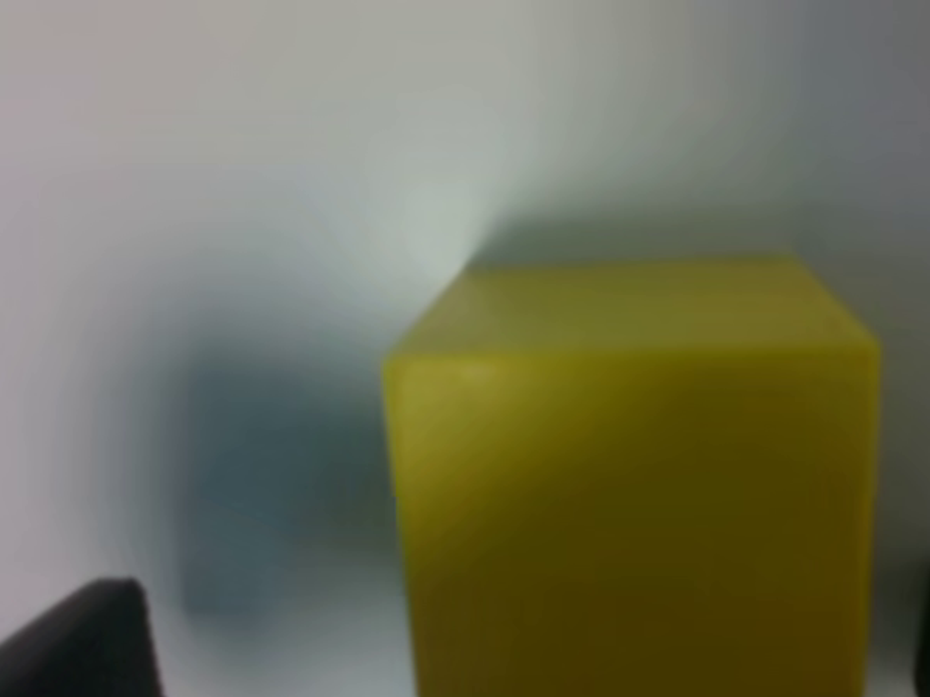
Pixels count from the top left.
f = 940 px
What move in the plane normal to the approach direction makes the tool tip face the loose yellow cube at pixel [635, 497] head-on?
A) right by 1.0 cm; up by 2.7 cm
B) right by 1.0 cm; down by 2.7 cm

A

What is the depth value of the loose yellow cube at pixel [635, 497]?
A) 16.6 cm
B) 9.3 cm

B

